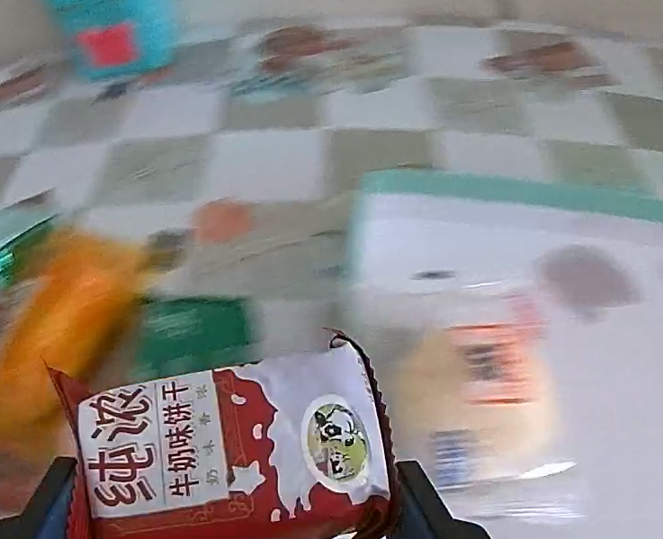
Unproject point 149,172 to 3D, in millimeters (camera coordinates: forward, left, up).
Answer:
(308, 104, 58)

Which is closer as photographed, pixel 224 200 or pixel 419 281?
pixel 419 281

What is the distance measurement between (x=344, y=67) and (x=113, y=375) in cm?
26.0

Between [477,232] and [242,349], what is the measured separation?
131mm

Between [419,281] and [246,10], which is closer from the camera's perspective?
[419,281]

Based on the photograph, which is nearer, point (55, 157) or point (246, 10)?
point (55, 157)

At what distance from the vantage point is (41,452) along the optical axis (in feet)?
0.667

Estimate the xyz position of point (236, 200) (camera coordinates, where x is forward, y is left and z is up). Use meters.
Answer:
(0.290, 0.050, 0.037)

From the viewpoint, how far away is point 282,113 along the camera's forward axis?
1.105 ft

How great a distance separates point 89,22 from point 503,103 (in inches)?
11.23

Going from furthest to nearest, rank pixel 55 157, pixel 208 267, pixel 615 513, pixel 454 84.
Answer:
pixel 454 84, pixel 55 157, pixel 208 267, pixel 615 513

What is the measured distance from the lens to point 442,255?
10.22 inches

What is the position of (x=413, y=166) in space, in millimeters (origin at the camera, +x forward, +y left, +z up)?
(305, -47, 58)

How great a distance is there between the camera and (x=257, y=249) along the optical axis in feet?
0.881

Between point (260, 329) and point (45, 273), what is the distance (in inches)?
3.81

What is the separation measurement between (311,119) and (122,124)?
0.125m

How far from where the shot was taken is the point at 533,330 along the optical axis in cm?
19.3

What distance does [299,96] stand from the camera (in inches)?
13.72

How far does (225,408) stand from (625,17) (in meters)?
0.490

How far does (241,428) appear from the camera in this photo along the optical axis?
0.102 m

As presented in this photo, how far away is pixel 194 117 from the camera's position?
339mm

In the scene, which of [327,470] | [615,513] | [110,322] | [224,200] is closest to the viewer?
[327,470]

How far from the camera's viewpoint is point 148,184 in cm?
30.1
